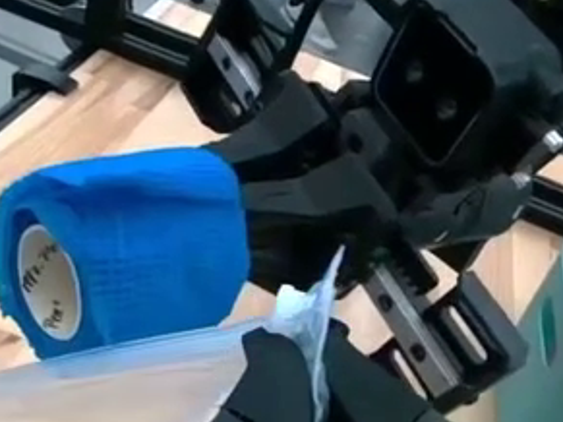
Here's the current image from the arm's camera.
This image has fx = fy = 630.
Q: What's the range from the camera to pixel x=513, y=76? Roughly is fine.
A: 21cm
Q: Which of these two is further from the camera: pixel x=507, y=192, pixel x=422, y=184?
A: Pixel x=507, y=192
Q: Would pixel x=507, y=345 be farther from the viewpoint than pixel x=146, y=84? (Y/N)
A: N
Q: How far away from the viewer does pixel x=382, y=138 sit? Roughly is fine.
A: 23cm
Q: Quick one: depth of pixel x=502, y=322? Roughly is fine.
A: 21cm
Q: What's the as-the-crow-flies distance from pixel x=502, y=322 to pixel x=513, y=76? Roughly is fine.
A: 8cm
